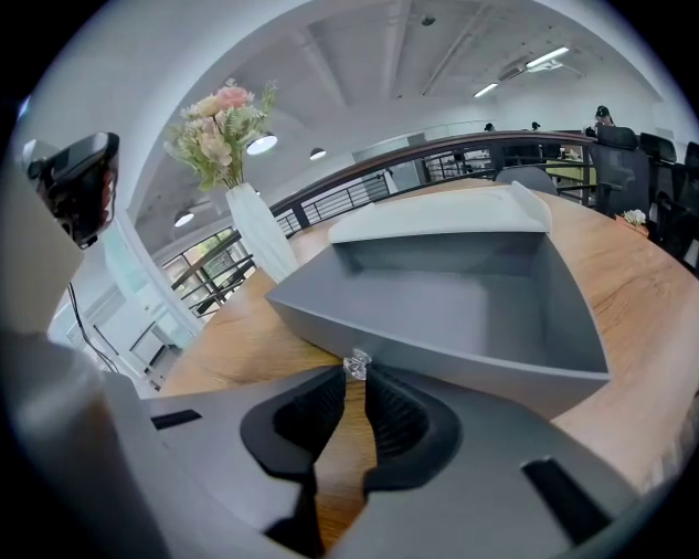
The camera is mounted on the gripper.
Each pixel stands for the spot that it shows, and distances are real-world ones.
Tell me how far it is between the spot at pixel (237,334) and the spot at pixel (284,165). Answer: Roughly 568.6 cm in a straight line.
Let me know the depth of the spot at pixel (205,219). Answer: About 364.1 cm.
How far from the camera would you say the spot at pixel (264,231) is? Answer: Its depth is about 25.8 cm.
Would the spot at pixel (284,165) be more than 1000 cm from the camera in this shot? True or false? Answer: False.
What's the as-the-crow-flies distance from the spot at pixel (231,155) to the spot at pixel (324,209)? Answer: Around 539.2 cm.
Depth estimate for the spot at pixel (237,334), please. Answer: About 27.3 cm from the camera.
What's the depth to the spot at pixel (324,209)? Answer: Its depth is about 511.2 cm.
Tell me the distance between the camera and the spot at pixel (236,362). Answer: About 21.1 cm from the camera.
